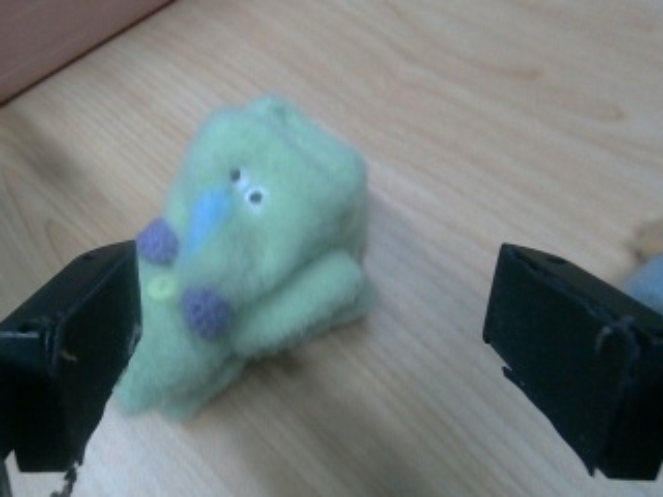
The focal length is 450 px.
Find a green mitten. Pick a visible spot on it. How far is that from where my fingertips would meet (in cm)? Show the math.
Where the fingertips would meet: pixel (304, 274), depth ≈ 11.2 cm
Green mitten: pixel (249, 249), depth ≈ 14.5 cm
Forward = object depth − fingertip depth = 14.5 − 11.2 = 3.3 cm
Right of the fingertips ≈ -1.5 cm
Down from the fingertips ≈ -0.6 cm
Total distance = √(forward² + right² + down²) = √(3.3² + (-1.5)² + (-0.6)²) = 3.7 cm
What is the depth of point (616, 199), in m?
0.186
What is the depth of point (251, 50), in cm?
25.7
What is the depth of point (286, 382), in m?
0.166
